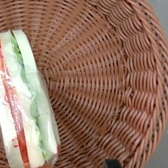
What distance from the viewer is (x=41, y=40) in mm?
337

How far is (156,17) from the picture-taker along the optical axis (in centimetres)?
30.3

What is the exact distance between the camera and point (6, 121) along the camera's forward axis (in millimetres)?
263

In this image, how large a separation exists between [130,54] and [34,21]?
0.376ft

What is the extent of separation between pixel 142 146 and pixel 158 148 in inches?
2.81

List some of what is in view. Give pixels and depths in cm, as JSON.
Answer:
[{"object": "sandwich", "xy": [21, 106], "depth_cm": 26.9}]

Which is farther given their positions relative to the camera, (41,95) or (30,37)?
(30,37)

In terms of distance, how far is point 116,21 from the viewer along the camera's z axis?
0.334 metres

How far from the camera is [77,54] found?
345mm

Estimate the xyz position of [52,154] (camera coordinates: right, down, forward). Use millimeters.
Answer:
(-27, 59, 254)

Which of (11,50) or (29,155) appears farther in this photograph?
(11,50)

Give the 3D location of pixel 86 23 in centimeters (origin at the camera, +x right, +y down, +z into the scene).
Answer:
(0.2, -7.0, 34.1)

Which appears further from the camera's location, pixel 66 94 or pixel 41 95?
pixel 66 94

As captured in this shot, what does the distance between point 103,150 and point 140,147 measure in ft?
0.163

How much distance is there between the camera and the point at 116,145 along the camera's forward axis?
13.96 inches

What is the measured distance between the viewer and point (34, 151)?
25.2cm

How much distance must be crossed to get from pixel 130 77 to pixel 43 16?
0.122 meters

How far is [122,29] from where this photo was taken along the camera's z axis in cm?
33.6
